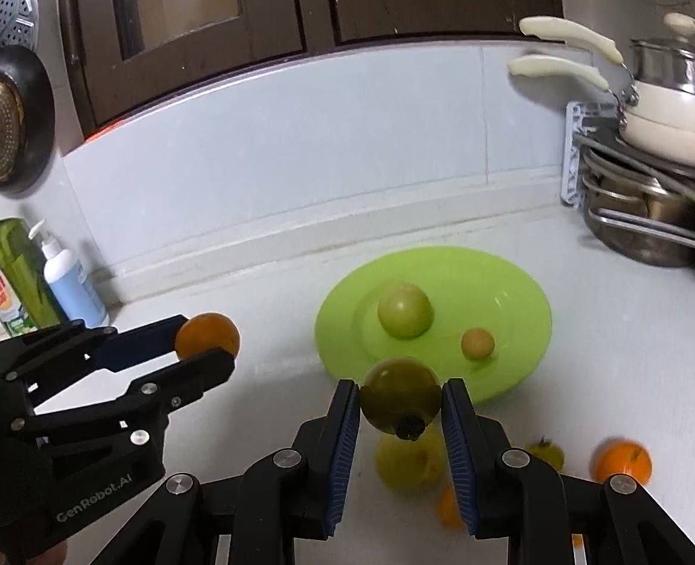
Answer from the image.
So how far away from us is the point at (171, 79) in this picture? 41.3 cm
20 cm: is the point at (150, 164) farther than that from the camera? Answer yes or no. yes
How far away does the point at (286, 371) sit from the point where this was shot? 33.3 cm
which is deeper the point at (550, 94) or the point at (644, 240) the point at (550, 94)
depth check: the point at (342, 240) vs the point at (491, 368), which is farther the point at (342, 240)
